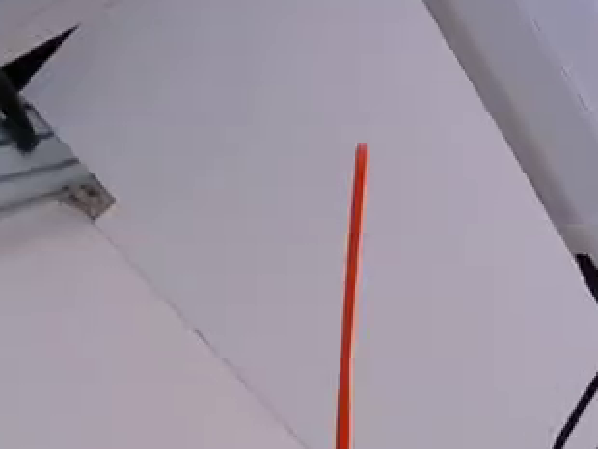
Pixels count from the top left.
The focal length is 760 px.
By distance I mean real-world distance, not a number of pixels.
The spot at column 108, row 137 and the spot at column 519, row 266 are 47 cm apart.
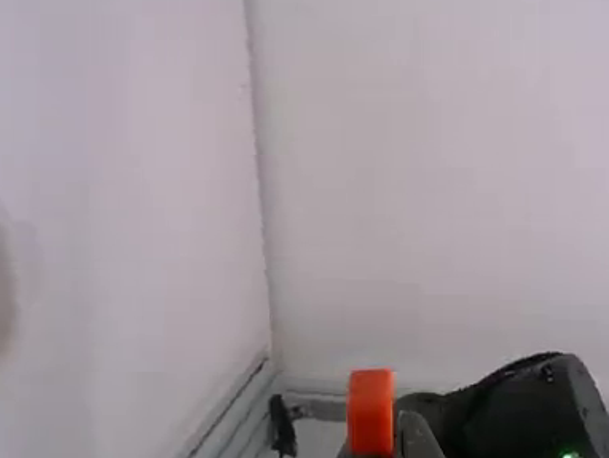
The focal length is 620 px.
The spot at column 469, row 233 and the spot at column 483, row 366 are 23 cm apart.
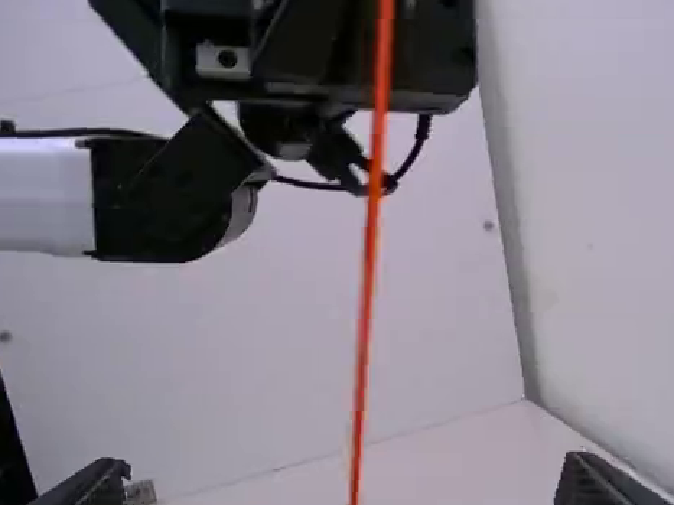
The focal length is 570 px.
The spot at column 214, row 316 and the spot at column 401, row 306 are 29 cm apart.
